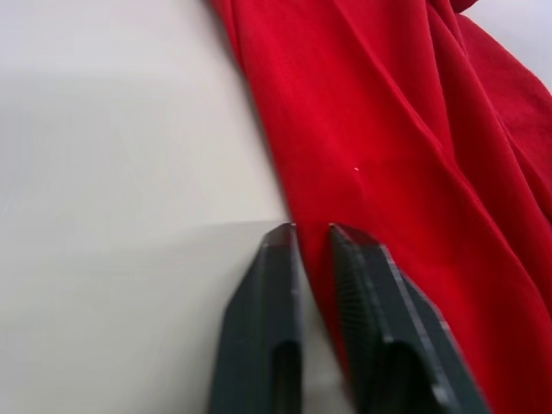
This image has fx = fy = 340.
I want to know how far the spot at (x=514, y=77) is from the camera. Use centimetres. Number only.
16.1

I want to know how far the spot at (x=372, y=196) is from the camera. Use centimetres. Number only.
11.1

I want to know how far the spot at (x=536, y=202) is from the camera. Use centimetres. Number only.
12.8

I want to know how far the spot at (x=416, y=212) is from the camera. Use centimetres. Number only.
11.6

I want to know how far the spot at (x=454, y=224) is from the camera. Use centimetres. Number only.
11.5

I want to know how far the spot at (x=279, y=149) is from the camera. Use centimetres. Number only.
11.3

